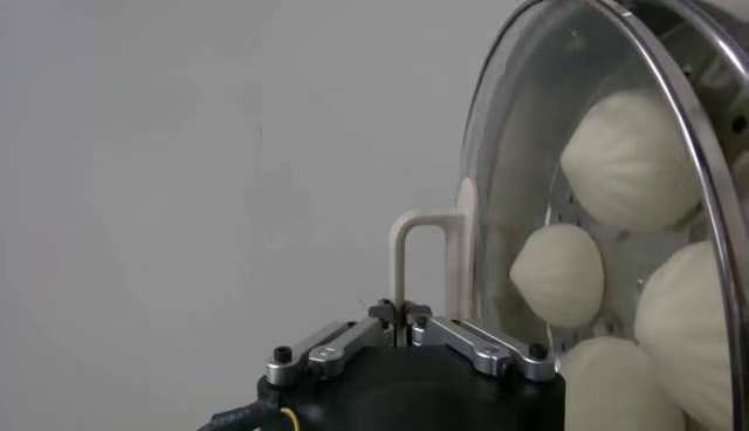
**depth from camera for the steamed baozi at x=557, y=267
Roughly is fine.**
27 cm from the camera.

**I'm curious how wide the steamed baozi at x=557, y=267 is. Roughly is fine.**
6 cm or so.

